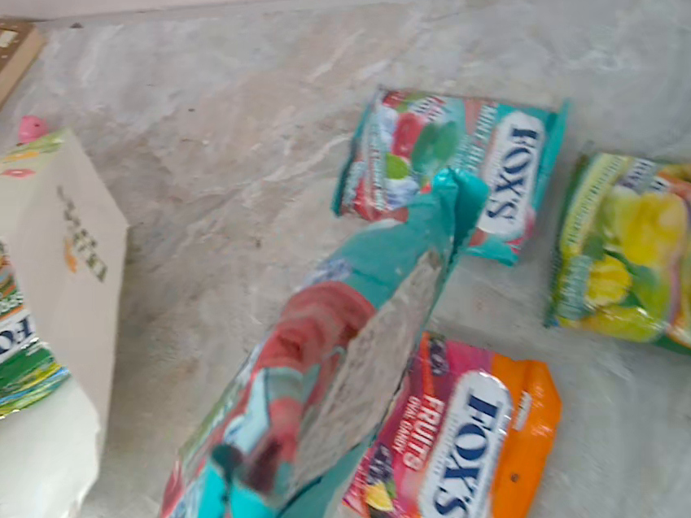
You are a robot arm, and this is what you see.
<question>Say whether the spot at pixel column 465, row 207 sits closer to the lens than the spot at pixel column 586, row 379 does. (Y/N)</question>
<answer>Y</answer>
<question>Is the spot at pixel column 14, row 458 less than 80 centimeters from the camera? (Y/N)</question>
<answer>Y</answer>
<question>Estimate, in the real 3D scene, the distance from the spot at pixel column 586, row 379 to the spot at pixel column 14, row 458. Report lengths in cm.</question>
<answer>39.0 centimeters</answer>
